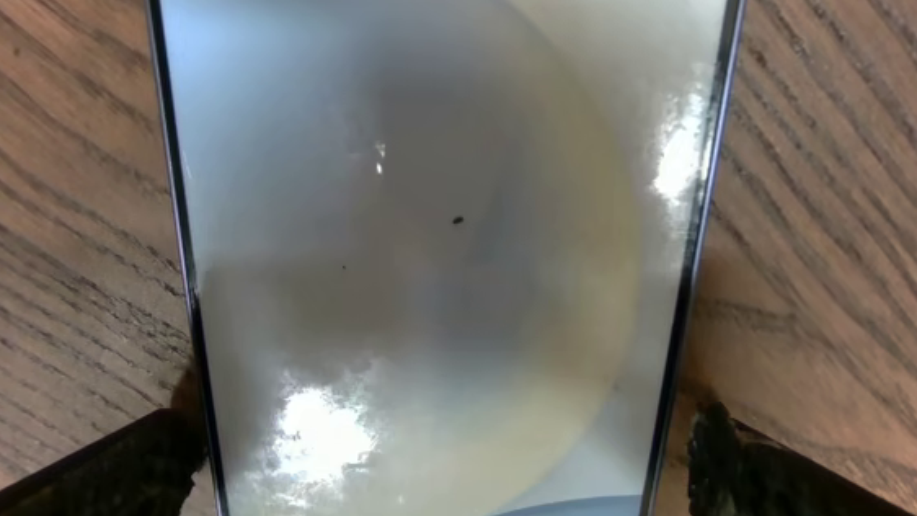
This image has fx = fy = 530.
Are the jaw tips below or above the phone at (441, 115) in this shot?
below

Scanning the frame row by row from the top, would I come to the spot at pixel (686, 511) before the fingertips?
no

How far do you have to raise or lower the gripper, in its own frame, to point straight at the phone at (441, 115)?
up by 5.6 cm

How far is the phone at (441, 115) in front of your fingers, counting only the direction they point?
0.8 cm

